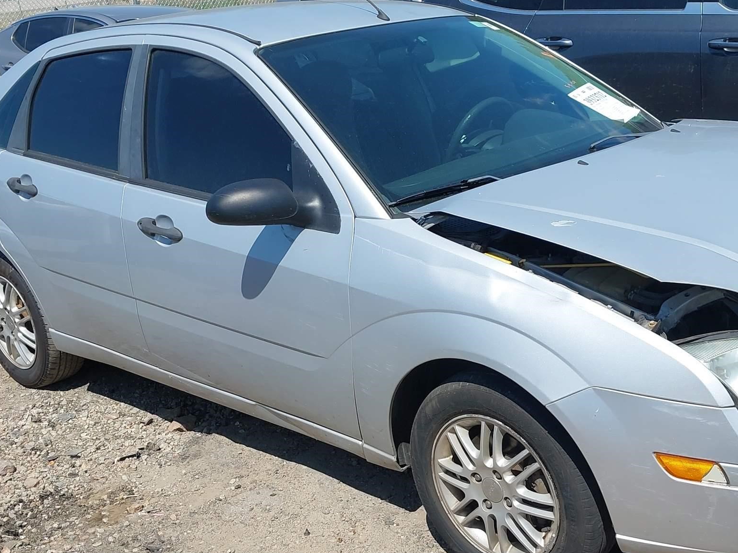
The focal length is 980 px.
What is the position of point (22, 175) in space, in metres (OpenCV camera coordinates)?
(-1.56, -0.46, 4.62)

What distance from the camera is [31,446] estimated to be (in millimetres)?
4672

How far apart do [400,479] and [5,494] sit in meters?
1.69

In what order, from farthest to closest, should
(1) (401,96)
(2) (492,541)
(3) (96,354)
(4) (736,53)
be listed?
(4) (736,53) > (3) (96,354) > (1) (401,96) > (2) (492,541)

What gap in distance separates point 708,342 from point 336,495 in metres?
1.76

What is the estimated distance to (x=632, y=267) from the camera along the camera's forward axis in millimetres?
2674

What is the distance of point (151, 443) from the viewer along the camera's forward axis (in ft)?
15.0

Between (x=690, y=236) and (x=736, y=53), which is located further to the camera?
(x=736, y=53)

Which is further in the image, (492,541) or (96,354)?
(96,354)

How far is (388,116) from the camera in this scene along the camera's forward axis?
3.58 m

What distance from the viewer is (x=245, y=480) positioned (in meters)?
4.09

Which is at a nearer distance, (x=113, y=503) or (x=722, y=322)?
(x=722, y=322)

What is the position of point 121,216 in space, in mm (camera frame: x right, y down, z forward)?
(-984, -238, 4041)

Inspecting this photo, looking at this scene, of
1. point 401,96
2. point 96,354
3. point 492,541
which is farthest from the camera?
point 96,354

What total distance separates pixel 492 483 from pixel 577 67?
2188mm

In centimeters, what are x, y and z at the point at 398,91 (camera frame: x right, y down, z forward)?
(11, -69, 370)

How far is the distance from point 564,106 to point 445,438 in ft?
5.38

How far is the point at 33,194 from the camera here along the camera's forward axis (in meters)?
4.52

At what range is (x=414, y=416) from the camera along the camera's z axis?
3294 millimetres

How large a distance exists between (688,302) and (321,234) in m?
1.23

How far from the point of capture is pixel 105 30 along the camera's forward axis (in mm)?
4544

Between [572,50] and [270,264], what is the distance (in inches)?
148

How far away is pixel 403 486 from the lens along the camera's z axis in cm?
389
